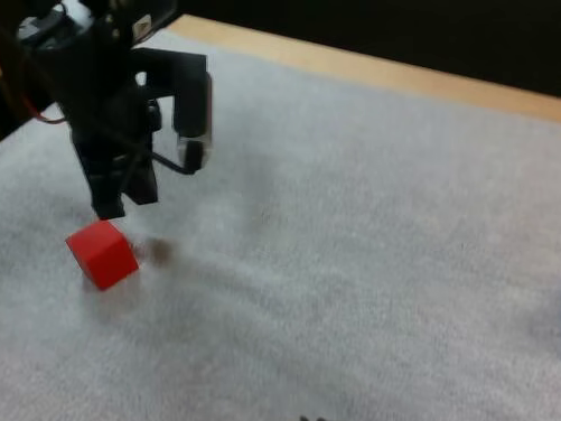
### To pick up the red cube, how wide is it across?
Roughly 4.2cm

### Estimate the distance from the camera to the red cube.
Roughly 56.8cm

